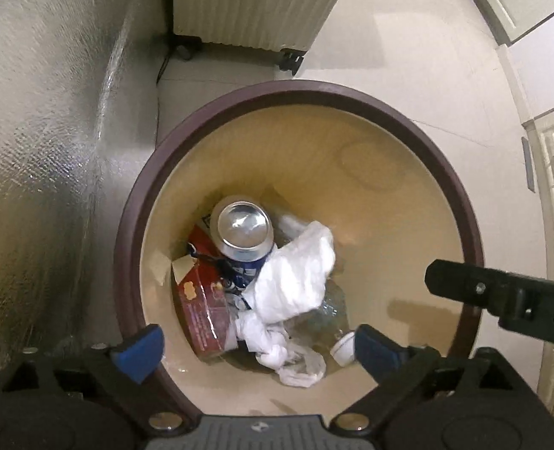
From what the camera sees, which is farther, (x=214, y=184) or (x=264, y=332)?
(x=264, y=332)

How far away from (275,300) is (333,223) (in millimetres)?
118

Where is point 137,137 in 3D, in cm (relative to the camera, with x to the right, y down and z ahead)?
(-22.6, -14.8, 47.1)

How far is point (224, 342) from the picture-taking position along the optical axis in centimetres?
26.9

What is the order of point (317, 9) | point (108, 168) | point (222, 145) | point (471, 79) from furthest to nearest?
point (471, 79) → point (317, 9) → point (108, 168) → point (222, 145)

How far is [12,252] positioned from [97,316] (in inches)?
7.20

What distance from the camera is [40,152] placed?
0.168m

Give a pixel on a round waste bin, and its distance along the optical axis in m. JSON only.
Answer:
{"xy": [468, 217], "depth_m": 0.209}

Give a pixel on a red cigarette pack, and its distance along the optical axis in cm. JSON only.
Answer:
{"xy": [204, 306], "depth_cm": 26.7}

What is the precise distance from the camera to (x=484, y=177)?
92.7cm

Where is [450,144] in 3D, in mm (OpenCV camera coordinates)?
(568, -275, 903)

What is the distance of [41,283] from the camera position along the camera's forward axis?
17.5cm

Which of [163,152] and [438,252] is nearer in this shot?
[163,152]

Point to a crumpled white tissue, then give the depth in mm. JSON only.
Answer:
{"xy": [294, 281], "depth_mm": 261}

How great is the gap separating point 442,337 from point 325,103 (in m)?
0.192

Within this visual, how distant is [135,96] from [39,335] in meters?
0.387

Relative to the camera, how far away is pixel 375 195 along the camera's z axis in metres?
0.275

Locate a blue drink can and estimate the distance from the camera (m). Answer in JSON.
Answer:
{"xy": [245, 232], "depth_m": 0.286}

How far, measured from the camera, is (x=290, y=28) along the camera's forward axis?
2.094ft

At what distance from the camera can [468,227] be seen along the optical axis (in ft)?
0.688

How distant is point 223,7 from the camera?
56.6cm
